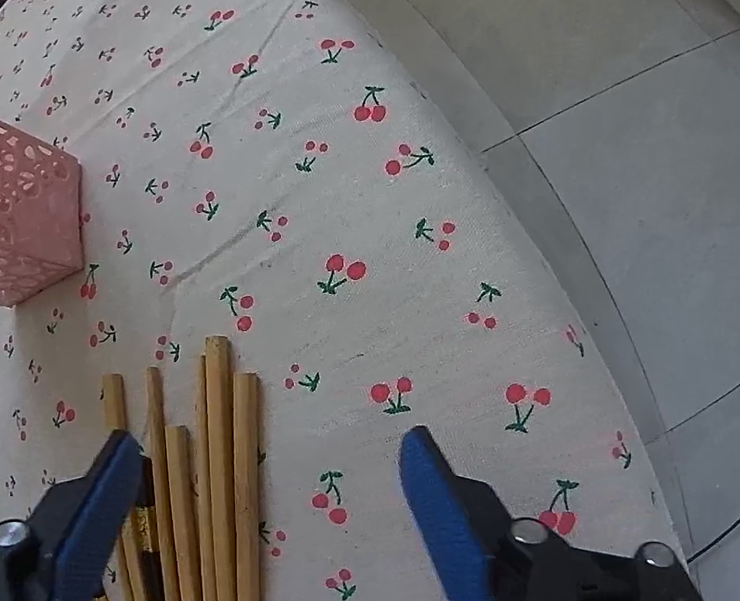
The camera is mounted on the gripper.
depth excess of pixel x=12, y=457 over pixel x=555, y=477 (centimeters) = 6.4
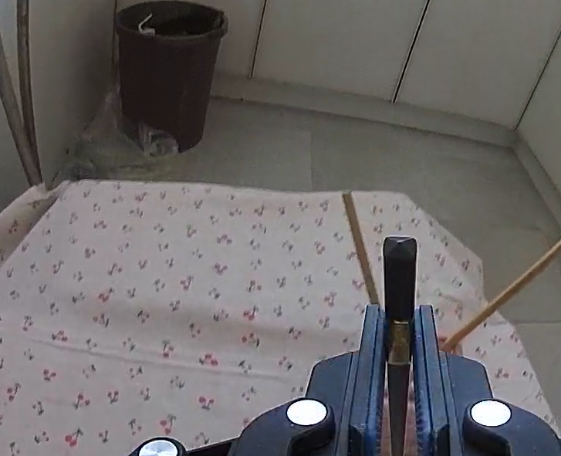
depth excess of pixel x=491, y=189 over pixel x=42, y=218 (centimeters) = 65.4
